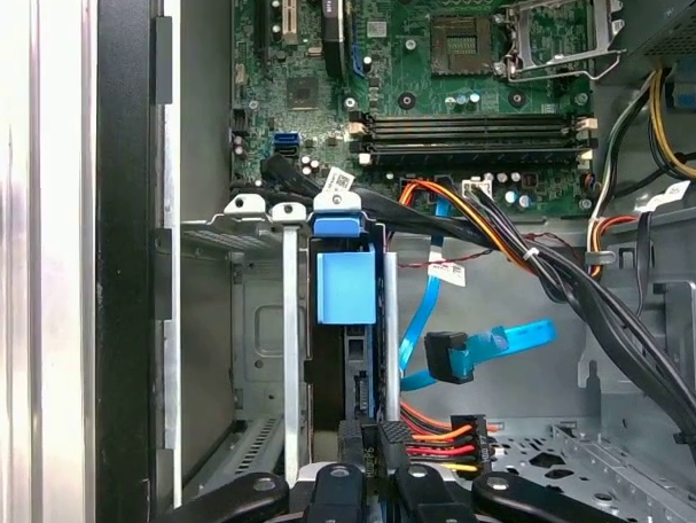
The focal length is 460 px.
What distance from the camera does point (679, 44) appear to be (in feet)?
0.882

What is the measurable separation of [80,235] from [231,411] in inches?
6.75

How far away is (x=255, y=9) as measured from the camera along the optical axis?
0.311 m

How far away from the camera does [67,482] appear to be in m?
0.323

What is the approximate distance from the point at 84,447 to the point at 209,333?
156 millimetres

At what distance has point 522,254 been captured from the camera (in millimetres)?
249

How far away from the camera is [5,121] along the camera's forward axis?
0.336 metres

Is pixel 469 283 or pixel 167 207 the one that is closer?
pixel 167 207

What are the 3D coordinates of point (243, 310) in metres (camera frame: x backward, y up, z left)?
(-0.321, -0.034, 0.074)

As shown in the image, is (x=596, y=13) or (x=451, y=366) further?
(x=596, y=13)

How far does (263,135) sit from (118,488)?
0.230m

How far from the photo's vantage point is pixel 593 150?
31.3 centimetres

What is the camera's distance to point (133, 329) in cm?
15.0

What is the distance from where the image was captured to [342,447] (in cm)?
14.3

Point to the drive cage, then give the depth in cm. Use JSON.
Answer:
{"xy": [270, 332], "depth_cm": 32.0}

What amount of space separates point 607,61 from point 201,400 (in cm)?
31.9

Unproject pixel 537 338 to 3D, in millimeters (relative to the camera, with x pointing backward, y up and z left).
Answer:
(-190, -32, -79)

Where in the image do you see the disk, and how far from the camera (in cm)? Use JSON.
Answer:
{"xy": [346, 287], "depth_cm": 16.6}

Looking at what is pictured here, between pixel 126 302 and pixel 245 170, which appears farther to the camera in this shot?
pixel 245 170
